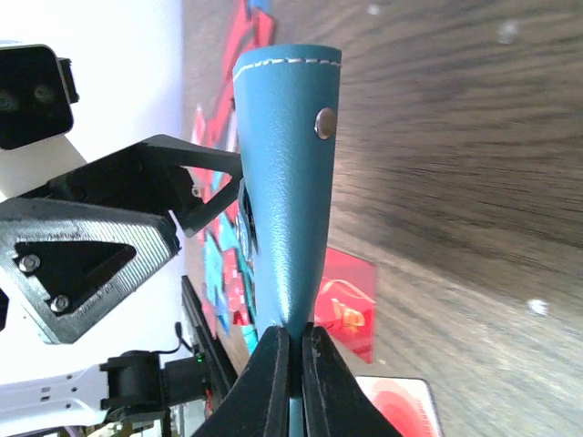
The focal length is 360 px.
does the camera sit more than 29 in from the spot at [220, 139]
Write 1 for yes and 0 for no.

0

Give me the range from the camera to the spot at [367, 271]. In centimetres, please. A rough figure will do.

about 18 cm

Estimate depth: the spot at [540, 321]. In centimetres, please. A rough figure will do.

about 11 cm

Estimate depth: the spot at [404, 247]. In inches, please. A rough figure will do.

about 6 in

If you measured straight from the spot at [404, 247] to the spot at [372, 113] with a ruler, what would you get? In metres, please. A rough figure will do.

about 0.07 m

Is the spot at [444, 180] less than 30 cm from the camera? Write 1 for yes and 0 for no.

1

